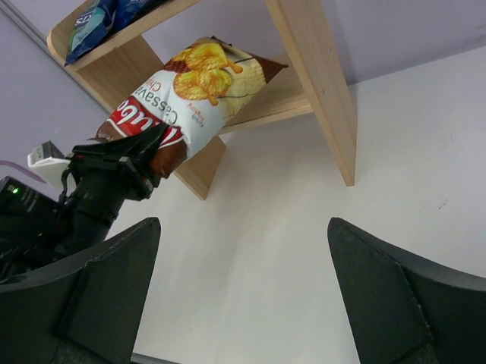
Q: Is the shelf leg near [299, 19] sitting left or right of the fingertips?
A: Right.
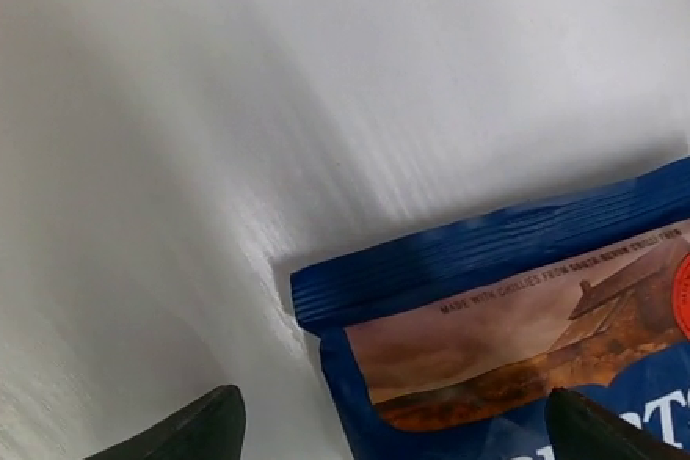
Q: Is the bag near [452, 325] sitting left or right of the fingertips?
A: Right.
